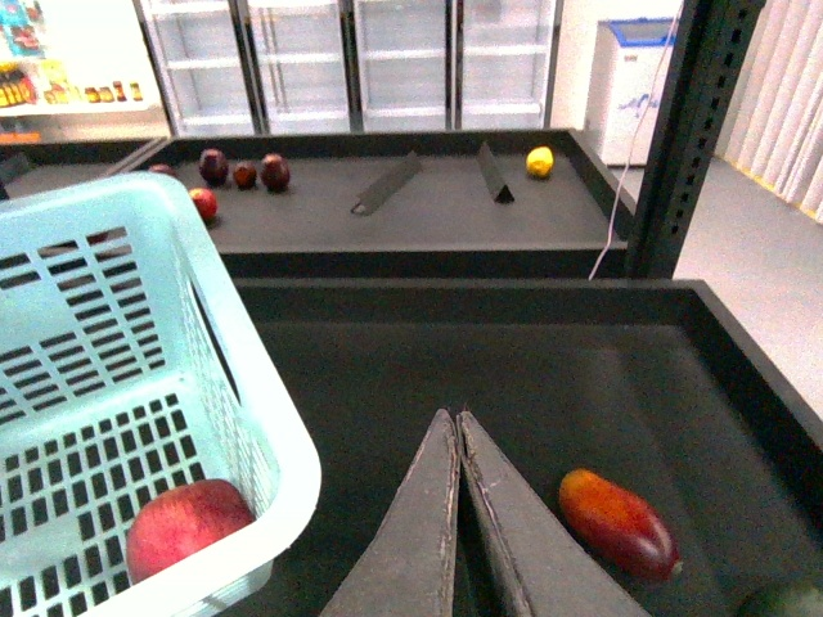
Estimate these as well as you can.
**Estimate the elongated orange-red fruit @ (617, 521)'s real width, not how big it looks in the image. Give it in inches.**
Best guess: 2.7 inches.

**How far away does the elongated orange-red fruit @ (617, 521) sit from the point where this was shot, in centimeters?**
Maybe 47.1 centimeters.

